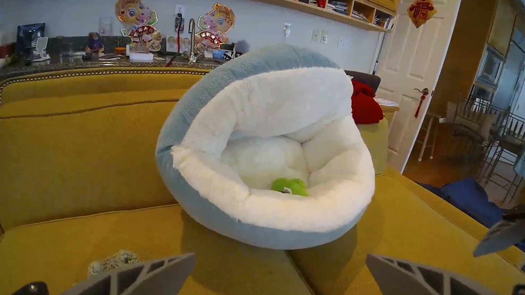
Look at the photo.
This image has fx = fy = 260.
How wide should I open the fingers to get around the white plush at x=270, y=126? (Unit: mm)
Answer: Best guess: 243 mm.
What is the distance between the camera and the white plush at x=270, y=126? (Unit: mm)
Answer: Estimated at 484 mm.
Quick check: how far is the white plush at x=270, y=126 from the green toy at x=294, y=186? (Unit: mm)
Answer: ~126 mm
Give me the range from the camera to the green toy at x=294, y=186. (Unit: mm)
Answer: About 513 mm.
